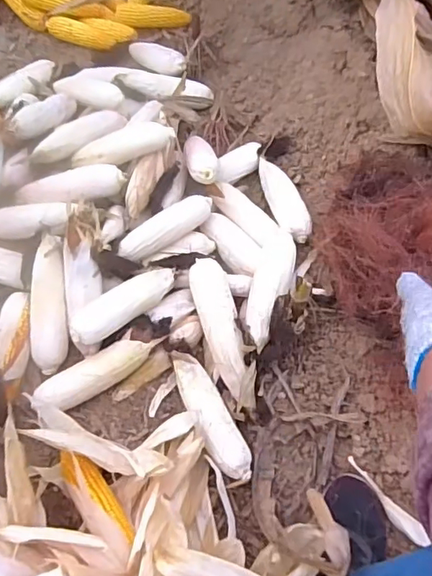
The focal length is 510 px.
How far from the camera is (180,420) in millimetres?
731

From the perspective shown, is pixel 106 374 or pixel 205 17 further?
pixel 205 17

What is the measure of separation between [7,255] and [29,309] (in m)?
0.111

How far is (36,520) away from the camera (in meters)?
0.678

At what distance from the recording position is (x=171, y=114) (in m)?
1.064

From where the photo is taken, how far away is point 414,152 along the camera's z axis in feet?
2.995

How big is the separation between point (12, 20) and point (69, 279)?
0.881 m

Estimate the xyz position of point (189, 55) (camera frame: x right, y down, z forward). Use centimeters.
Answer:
(-6.0, -52.8, 114.6)

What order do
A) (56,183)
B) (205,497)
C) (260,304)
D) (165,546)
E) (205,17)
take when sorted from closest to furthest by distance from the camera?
1. (165,546)
2. (205,497)
3. (260,304)
4. (56,183)
5. (205,17)

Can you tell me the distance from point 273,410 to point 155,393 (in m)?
0.191

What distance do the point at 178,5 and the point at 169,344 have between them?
972 mm

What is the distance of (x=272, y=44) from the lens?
1.167 meters

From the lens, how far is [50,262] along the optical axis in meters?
0.842

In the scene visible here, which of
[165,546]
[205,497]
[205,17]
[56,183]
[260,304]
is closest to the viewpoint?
[165,546]

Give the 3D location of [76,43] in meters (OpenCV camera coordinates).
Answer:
(-0.350, -0.615, 1.275)

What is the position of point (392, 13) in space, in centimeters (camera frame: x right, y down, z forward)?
(27.4, -42.7, 78.1)

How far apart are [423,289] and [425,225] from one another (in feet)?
0.591

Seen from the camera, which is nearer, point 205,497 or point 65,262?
point 205,497

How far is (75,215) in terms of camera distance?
825 mm

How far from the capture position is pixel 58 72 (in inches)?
45.89

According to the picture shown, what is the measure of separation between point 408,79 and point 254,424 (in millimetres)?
561

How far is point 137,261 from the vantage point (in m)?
0.866

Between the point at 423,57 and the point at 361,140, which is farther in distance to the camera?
the point at 361,140
